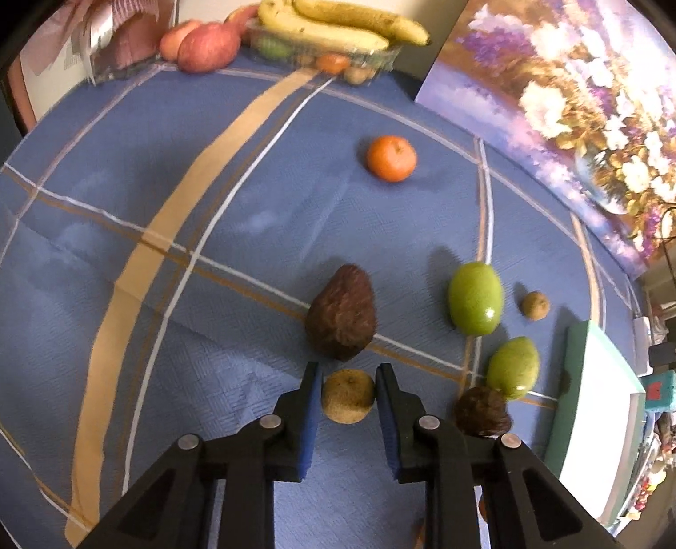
From the small brown-yellow round fruit at (348, 395) to the dark avocado at (341, 312) it is 43 mm.
Point (372, 520) and point (398, 95) are 415 mm apart.
The depth of point (352, 180) is 201 mm.
Between point (423, 91) and point (352, 180), the distance is 193 mm.
